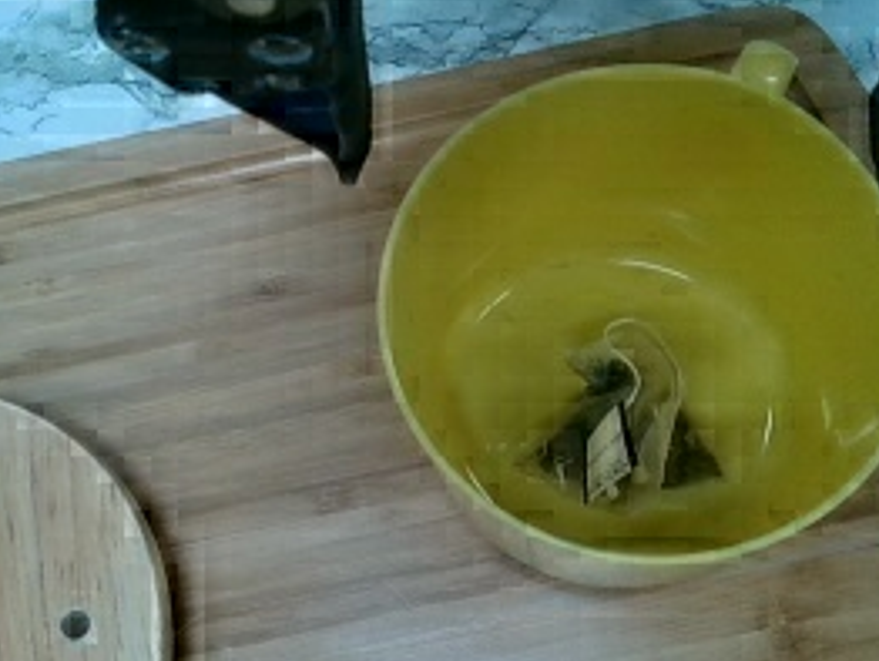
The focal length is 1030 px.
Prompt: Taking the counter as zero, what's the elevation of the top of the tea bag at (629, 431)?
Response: 6 cm

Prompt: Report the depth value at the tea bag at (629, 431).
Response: 26 cm

